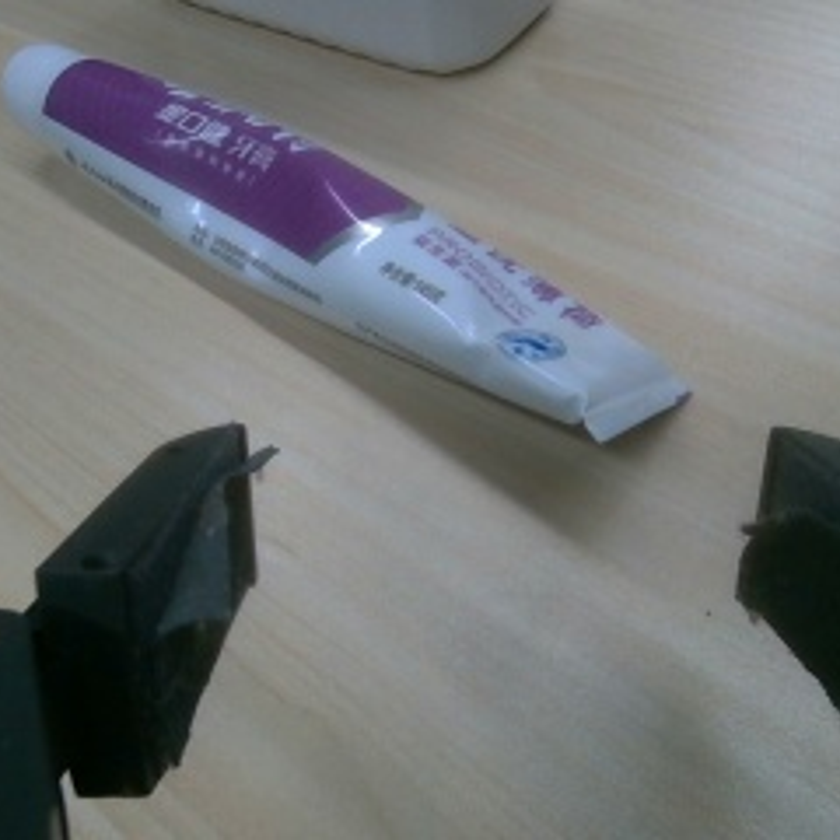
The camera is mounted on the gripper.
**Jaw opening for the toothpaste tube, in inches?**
~1.3 in

